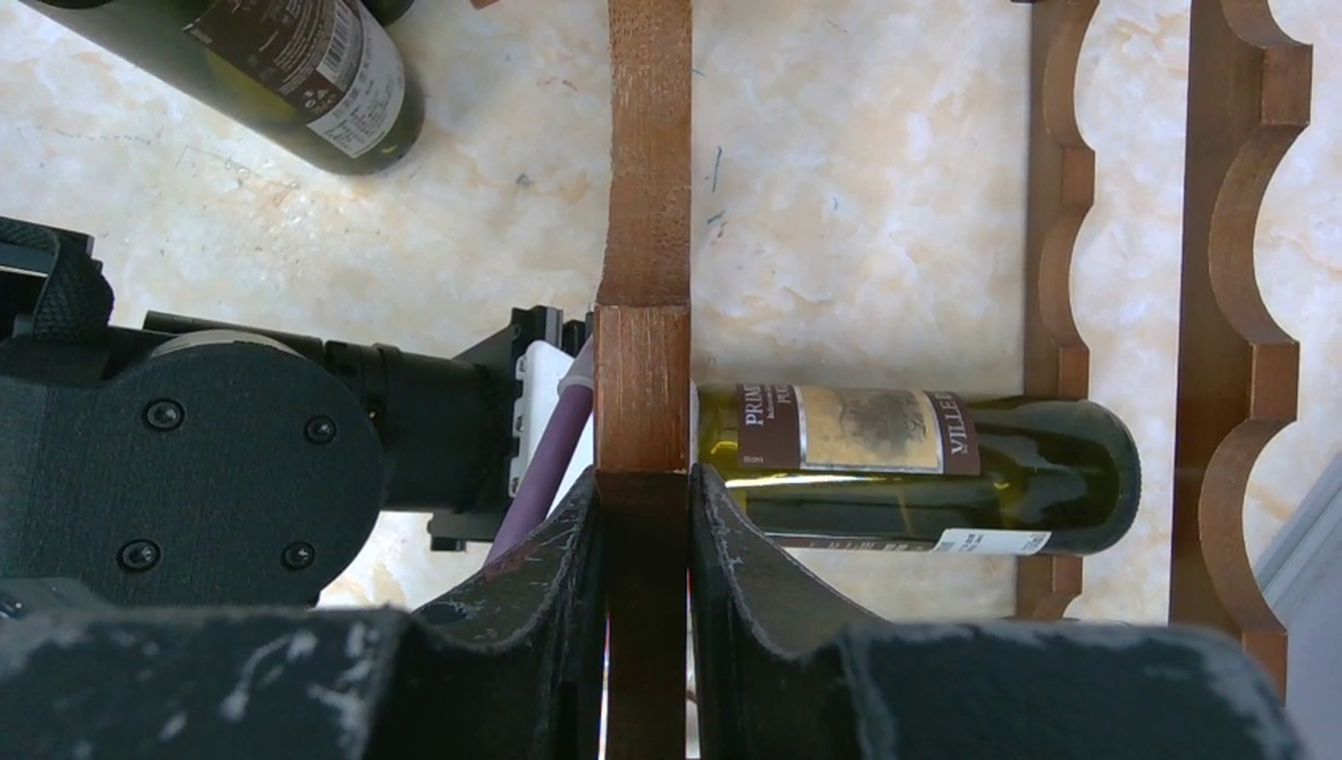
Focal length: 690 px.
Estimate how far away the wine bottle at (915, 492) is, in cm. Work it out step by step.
True size: about 6.8 cm
Edges: (913, 550), (921, 391)
Apparent size = sqrt((921 - 913)^2 + (550 - 391)^2) = 159 px
Distance = focal length * true size / apparent size = 690 * 6.8 / 159 = 29.5 cm
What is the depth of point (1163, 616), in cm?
38.0
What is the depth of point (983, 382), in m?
0.37
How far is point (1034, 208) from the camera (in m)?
0.37
